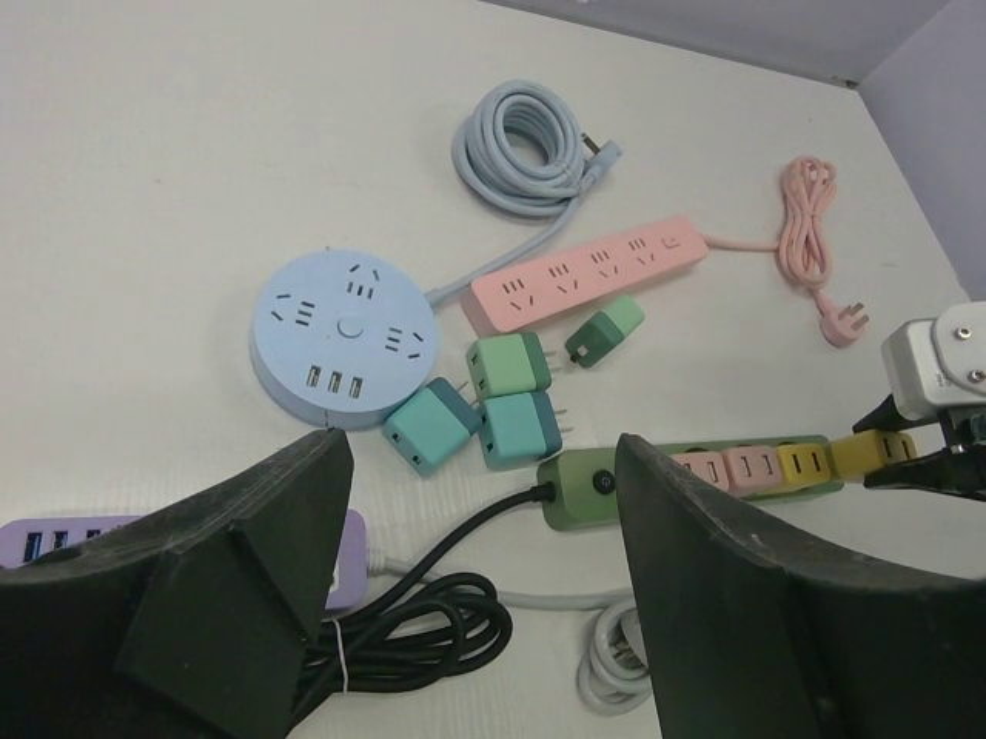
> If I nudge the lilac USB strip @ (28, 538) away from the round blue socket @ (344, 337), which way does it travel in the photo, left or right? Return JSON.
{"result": "left"}
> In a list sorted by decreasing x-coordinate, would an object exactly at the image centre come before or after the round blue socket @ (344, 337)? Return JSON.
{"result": "before"}
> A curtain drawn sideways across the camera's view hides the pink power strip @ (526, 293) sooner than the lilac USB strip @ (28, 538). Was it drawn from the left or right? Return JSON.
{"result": "right"}
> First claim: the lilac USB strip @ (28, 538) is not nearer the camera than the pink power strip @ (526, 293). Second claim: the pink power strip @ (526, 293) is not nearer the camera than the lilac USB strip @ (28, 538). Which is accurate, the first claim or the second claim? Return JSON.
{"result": "the second claim"}
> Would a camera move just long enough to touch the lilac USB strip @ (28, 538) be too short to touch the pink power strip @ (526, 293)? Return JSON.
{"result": "yes"}
